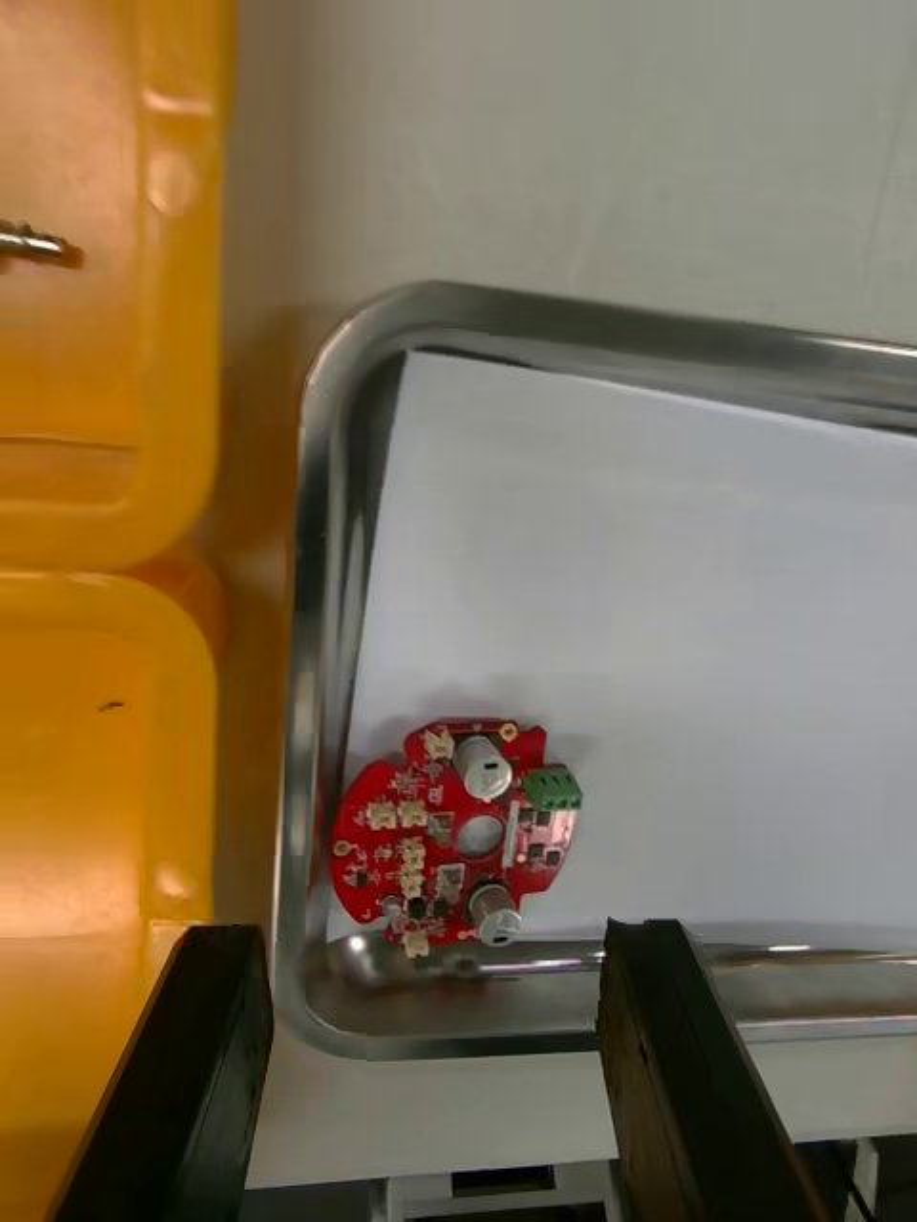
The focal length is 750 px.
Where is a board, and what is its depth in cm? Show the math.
Position in the image: (461, 860)
Edge pixels: (386, 940), (518, 724)
Span in the image = sqrt((518 - 386)**2 + (940 - 724)**2) = 253 px
Real span ~ 9.4 cm
Depth = focal length * real span / span in the image = 750 * 9.4 / 253 = 27.9 cm
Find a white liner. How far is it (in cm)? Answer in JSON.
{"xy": [669, 611], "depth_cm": 26.4}
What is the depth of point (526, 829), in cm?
27.4
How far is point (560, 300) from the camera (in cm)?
19.9
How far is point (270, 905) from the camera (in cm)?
27.0
